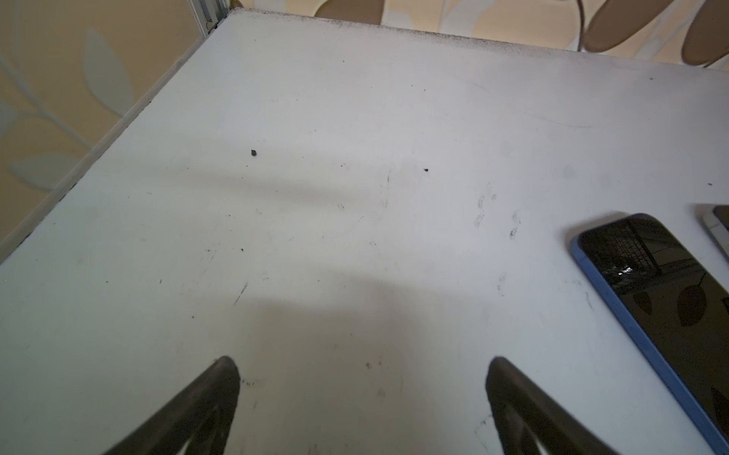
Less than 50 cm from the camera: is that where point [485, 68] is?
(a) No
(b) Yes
(b) Yes
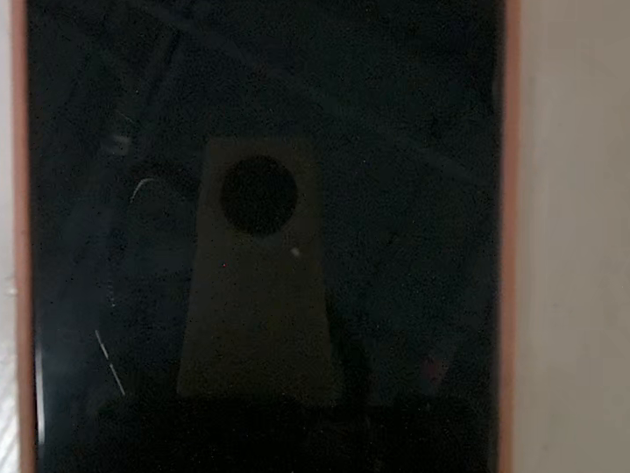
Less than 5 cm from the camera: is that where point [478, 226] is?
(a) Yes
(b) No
(b) No
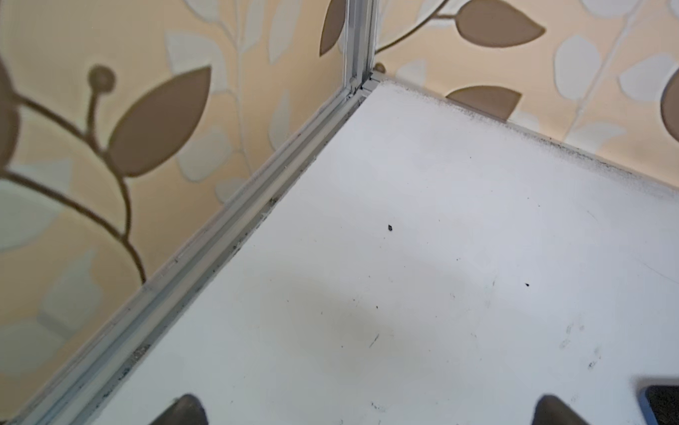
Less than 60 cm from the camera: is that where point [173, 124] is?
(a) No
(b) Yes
(b) Yes
